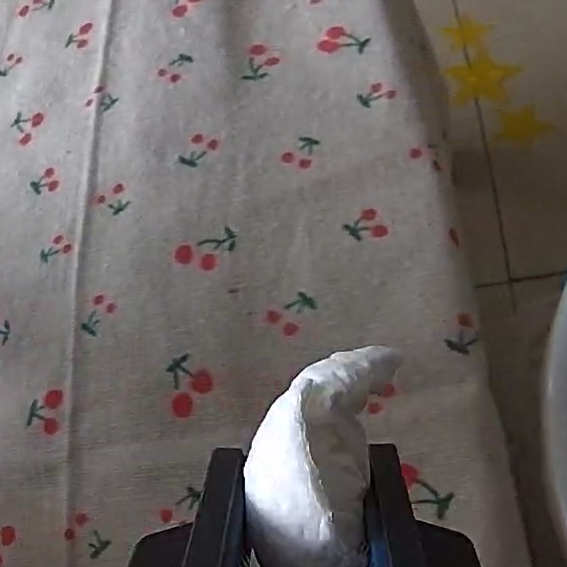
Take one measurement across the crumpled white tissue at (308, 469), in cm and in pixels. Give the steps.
Real size ~ 1.9 cm
Opposite edges: (247, 459), (369, 480)
Size in pixels = sqrt((369 - 247)**2 + (480 - 459)**2) = 124 px
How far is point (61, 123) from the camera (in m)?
0.253
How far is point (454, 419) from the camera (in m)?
0.178
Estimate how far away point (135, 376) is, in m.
0.201
